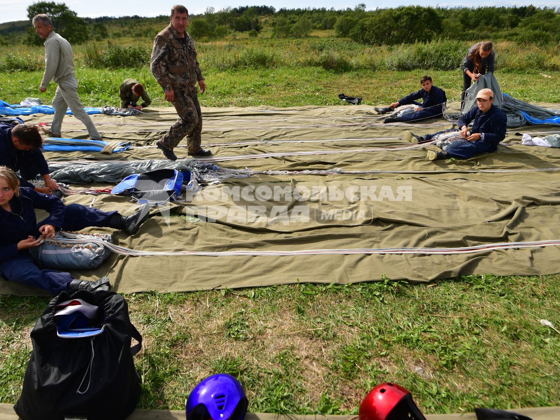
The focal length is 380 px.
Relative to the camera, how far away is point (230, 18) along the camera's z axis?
51.6m

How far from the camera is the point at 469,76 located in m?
7.08

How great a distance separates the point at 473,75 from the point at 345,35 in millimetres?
36213

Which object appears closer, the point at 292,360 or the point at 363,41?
the point at 292,360

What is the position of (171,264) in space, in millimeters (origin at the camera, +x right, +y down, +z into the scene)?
(-1009, 503, 3436)

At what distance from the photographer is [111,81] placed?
11.3 metres

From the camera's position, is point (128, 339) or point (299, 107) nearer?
point (128, 339)

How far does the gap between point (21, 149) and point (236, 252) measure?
2.49m

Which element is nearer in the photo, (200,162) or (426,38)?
(200,162)

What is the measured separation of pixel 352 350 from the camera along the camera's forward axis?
268 centimetres

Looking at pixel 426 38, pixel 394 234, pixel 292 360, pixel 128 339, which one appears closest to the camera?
pixel 128 339

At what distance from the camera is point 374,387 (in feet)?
7.80

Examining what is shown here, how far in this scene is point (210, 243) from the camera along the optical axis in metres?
3.76

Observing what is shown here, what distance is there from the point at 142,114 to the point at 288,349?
7.02 metres

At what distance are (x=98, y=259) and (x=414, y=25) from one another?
123ft

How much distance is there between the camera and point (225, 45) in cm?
2366

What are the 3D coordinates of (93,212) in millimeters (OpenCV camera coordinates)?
(-1926, 29, 3786)

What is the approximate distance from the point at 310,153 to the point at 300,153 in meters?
0.16

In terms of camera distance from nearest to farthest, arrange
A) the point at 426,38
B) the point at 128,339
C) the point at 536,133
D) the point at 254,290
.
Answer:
the point at 128,339 < the point at 254,290 < the point at 536,133 < the point at 426,38

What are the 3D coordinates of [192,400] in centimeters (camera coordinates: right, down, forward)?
(-49, 106, 208)

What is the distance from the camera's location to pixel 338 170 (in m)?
5.41

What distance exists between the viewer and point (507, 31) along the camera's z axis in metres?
38.4

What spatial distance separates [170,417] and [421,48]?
52.6 feet
